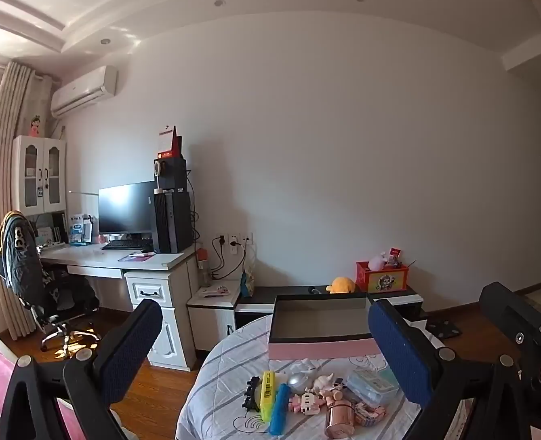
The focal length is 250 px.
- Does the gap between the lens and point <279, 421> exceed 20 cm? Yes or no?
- Yes
